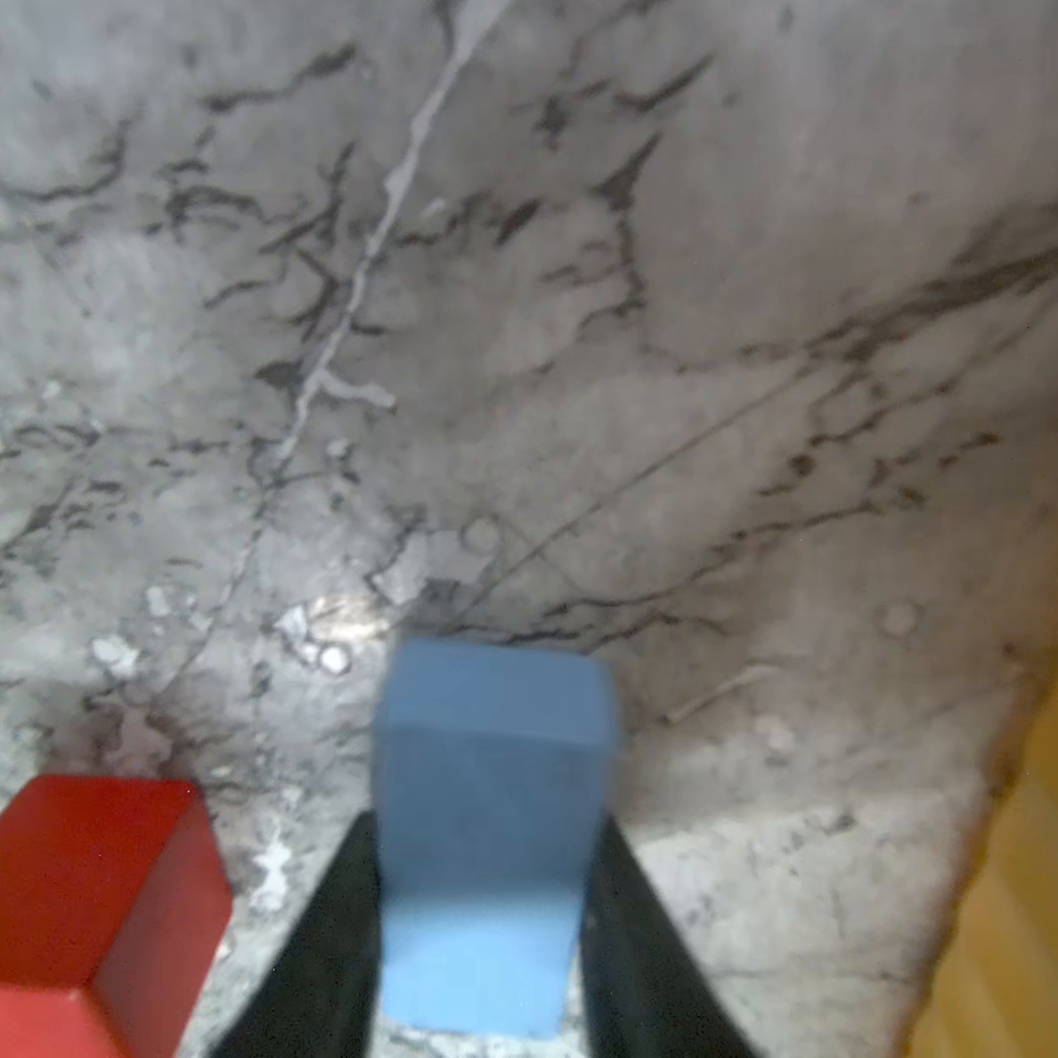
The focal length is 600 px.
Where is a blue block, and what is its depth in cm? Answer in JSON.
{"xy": [495, 726], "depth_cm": 7.1}
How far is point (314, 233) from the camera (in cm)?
6.4
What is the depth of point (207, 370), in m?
0.071
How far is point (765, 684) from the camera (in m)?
0.081
